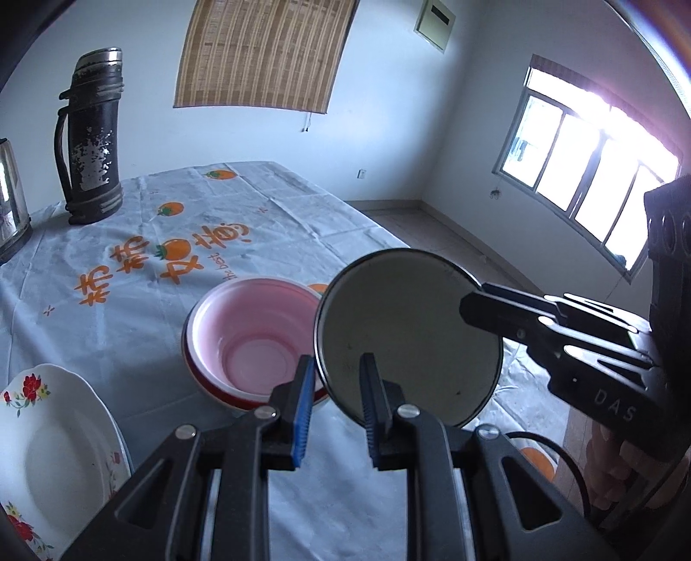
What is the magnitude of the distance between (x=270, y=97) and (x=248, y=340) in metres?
1.892

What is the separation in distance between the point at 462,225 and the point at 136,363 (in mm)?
3404

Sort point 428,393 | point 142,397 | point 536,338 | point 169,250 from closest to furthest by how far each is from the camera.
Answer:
point 536,338 < point 428,393 < point 142,397 < point 169,250

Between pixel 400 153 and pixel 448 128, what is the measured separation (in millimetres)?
912

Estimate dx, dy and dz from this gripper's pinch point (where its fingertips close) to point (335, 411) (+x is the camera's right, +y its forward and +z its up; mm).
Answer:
(-2, 84, -66)

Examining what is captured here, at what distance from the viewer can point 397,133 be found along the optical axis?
90.52 inches

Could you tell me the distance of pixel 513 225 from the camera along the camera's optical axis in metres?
2.467

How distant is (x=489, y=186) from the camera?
2.540m

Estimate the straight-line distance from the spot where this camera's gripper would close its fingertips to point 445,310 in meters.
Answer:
0.069

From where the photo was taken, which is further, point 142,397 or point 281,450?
point 142,397

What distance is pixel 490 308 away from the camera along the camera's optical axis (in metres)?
0.117

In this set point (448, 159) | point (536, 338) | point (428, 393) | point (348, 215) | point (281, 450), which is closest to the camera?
point (281, 450)

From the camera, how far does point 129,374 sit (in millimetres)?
177

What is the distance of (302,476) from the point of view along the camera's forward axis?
0.164 m

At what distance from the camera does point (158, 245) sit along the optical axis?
31.4cm

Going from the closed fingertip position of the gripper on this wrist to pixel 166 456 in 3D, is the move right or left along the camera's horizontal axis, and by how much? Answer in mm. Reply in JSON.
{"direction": "left", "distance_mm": 48}

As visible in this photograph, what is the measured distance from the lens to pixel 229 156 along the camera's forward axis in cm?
153.9

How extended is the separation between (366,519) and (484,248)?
128.01 inches

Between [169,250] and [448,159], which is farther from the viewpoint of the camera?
[448,159]

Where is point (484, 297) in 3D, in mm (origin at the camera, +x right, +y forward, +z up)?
(75, 121, -1)

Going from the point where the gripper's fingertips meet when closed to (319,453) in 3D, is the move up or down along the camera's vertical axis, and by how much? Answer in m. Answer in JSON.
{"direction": "down", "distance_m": 0.090}

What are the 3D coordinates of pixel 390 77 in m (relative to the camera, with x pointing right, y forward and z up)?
(0.484, 1.769, 1.985)

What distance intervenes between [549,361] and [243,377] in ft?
0.689

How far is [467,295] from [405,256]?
4.2 cm

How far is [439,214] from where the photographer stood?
3.131m

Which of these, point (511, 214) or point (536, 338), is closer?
point (536, 338)

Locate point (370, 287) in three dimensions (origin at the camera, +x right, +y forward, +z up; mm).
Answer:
(18, 144, 4)
